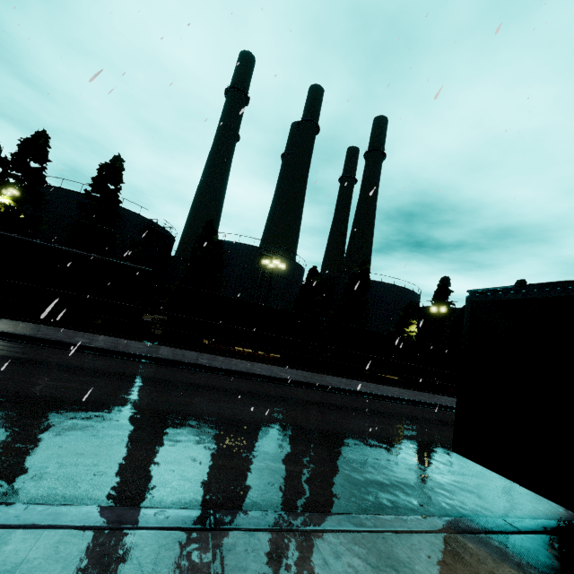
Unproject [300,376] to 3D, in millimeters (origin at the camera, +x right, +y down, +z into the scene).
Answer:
(866, 5558, 17875)

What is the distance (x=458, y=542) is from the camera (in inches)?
147

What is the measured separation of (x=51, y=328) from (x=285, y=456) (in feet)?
54.0

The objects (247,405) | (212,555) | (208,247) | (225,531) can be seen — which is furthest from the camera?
(208,247)

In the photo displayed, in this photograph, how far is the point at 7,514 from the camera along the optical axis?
2648 millimetres

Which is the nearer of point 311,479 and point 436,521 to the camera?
point 436,521

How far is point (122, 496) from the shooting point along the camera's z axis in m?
3.67

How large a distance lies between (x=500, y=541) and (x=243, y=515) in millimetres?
3599

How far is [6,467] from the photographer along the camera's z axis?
377cm

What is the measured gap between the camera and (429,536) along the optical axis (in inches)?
146

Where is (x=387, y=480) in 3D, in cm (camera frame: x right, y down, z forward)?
(203, 393, 583)

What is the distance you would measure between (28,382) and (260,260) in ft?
108

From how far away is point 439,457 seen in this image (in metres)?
8.03

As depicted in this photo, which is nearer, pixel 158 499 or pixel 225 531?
pixel 225 531

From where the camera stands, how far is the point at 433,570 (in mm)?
3105

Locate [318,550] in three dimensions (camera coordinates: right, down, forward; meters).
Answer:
(0.34, 2.80, 3.06)

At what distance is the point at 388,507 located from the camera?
4.79 m

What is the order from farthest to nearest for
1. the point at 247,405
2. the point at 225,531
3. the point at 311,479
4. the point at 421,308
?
the point at 421,308
the point at 247,405
the point at 311,479
the point at 225,531

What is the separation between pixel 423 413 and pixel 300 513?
13865 mm

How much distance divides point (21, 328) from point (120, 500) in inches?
580

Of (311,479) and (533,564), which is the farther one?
(311,479)

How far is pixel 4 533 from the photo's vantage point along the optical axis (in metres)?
2.47

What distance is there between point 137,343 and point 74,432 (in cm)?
1352
